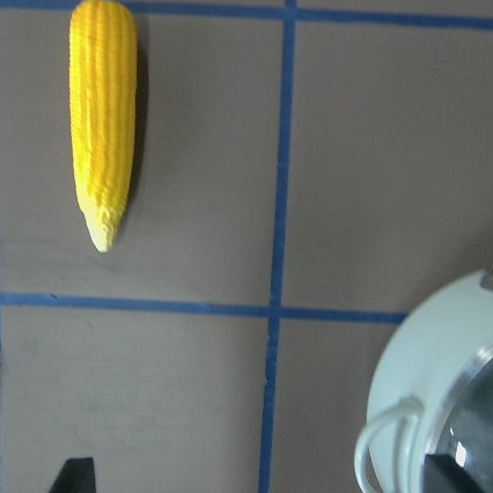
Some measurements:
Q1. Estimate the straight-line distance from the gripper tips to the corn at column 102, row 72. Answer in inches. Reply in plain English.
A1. Distance is 13.4 inches.

